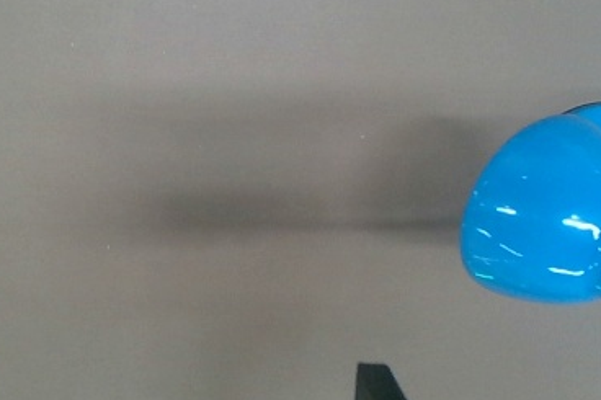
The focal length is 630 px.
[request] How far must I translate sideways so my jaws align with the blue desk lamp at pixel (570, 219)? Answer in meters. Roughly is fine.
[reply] Right: 0.19 m.
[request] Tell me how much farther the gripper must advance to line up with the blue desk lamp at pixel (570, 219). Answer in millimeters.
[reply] Around 160 mm.
